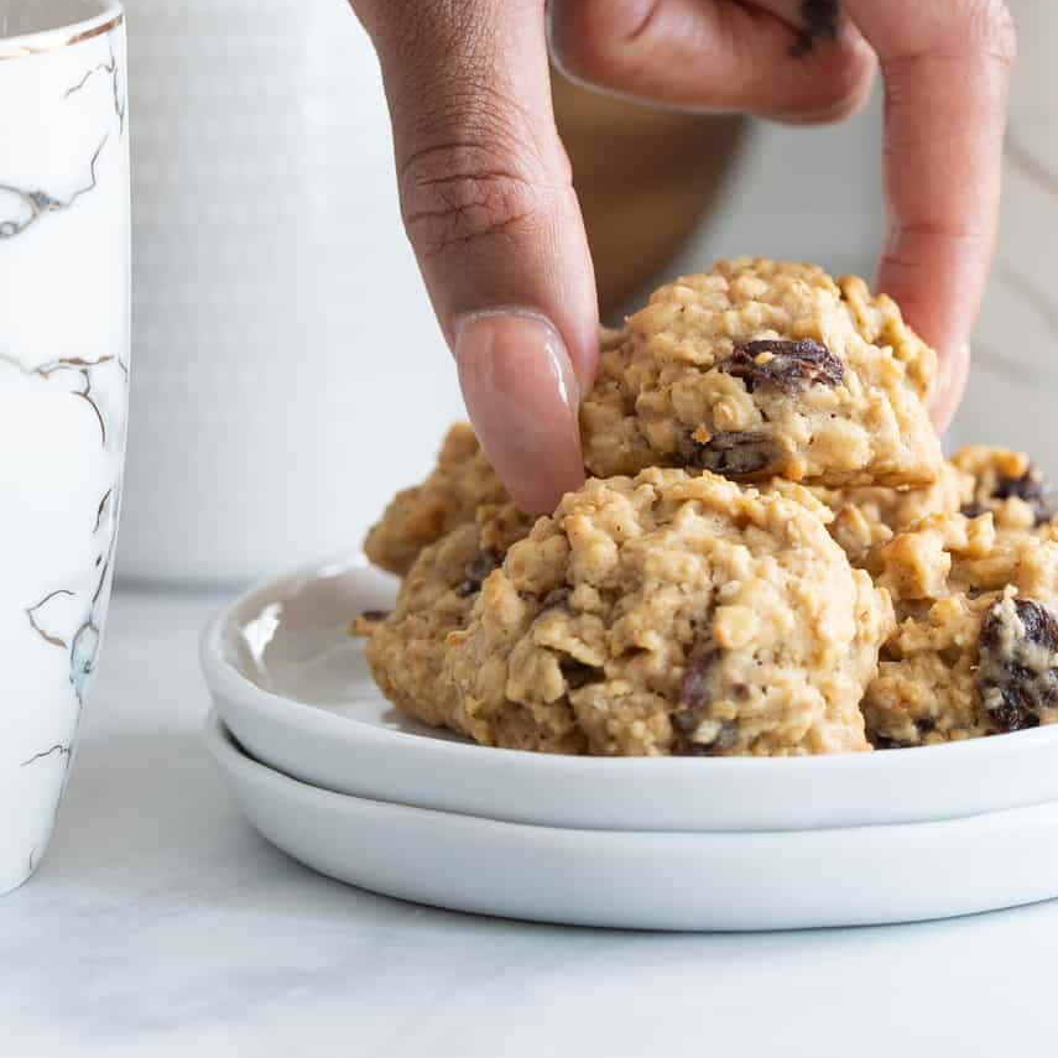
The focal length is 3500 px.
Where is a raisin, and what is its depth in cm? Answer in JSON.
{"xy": [1021, 662], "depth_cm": 43.3}
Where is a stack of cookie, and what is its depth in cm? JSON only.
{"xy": [755, 556], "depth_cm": 42.5}
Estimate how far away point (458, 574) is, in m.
0.467
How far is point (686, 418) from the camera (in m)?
0.445
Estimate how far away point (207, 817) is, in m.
0.469
